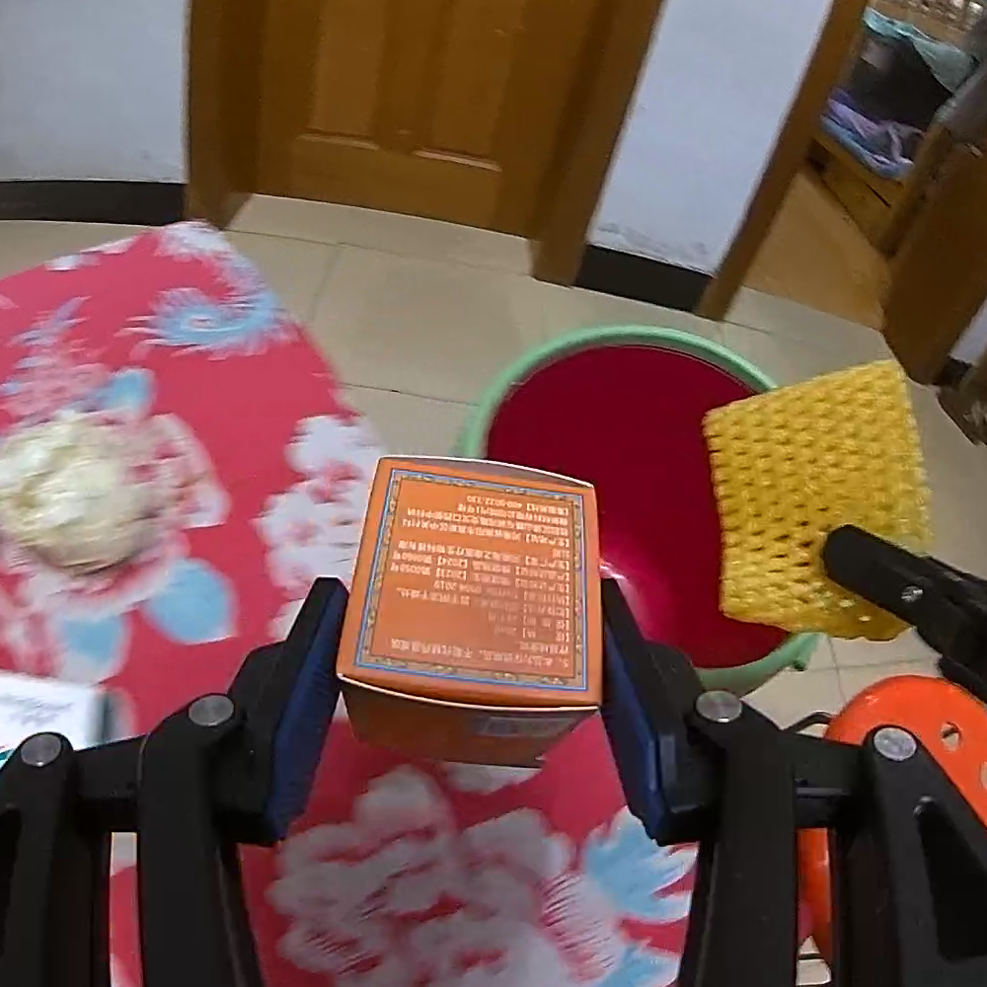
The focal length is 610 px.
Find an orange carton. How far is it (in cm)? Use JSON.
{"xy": [470, 633], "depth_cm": 9.8}
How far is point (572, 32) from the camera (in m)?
1.180
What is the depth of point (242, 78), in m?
1.181
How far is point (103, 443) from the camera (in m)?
0.211
